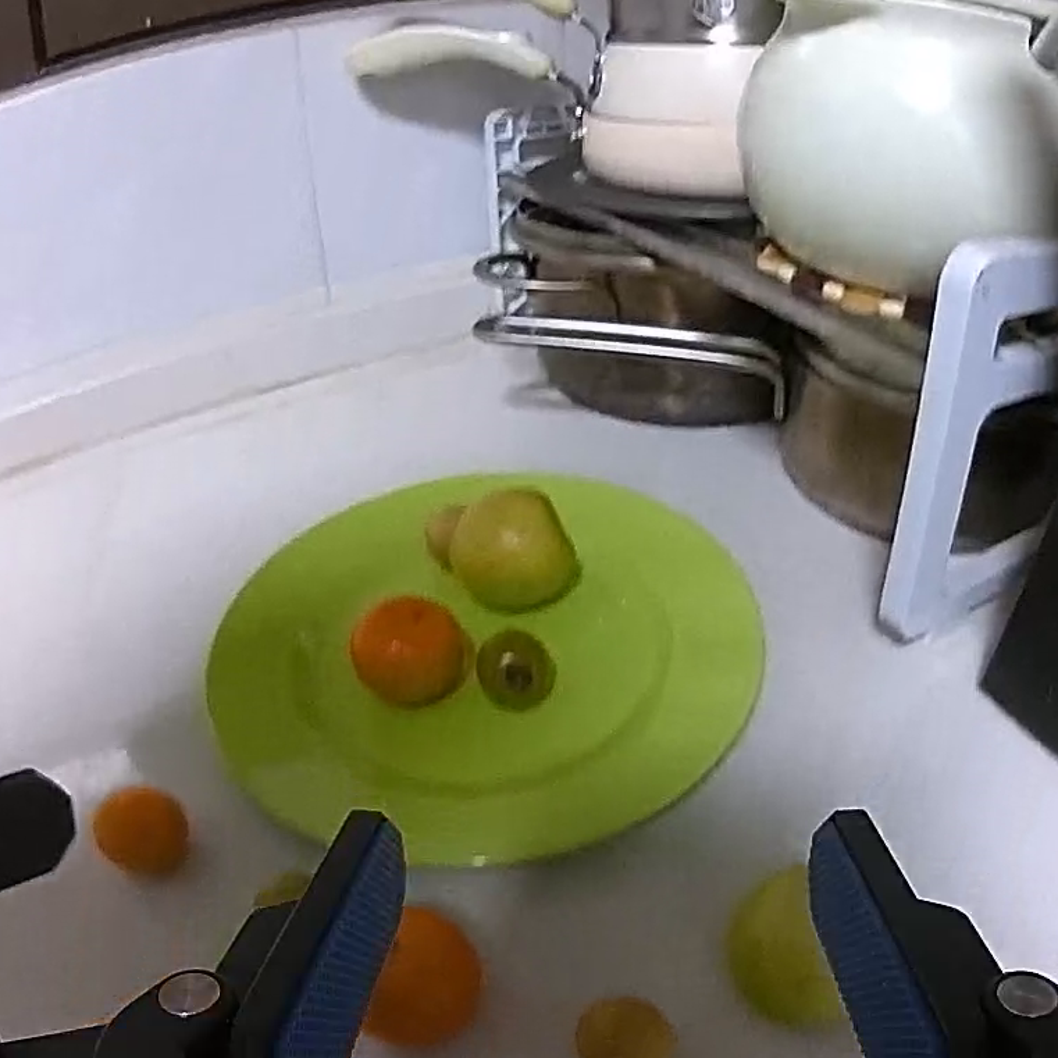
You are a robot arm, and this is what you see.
Once the picture is rotated 180 degrees, which would have the larger top-origin y pixel value, the small orange fruit located at [412, 651] or the green tomato located at [775, 953]? the small orange fruit
Measuring x from the photo's centre, increasing to the left, is the green tomato located at [775, 953]'s horizontal error positive or negative? negative
For a person standing where the camera is and facing the same way, which hand, right or left, is nearer to the green tomato located at [775, 953]? right
